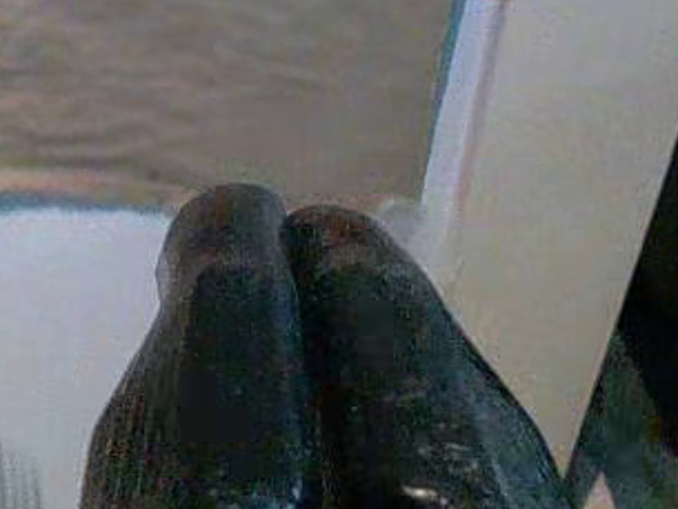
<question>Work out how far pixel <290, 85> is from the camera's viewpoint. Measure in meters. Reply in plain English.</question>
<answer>Along the camera's viewing axis, pixel <290, 85> is 0.436 meters out.</answer>
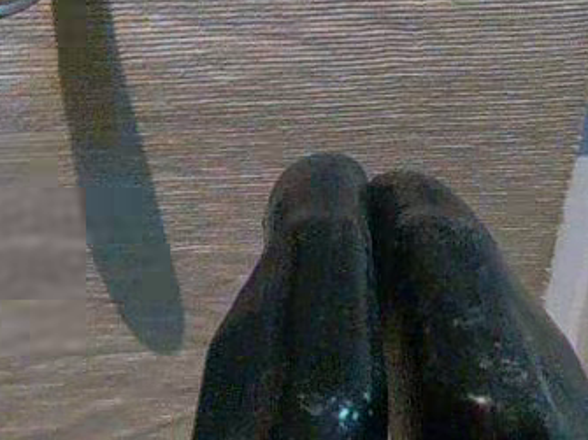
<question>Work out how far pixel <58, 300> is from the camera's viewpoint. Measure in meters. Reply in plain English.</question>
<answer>Along the camera's viewing axis, pixel <58, 300> is 0.218 meters out.</answer>
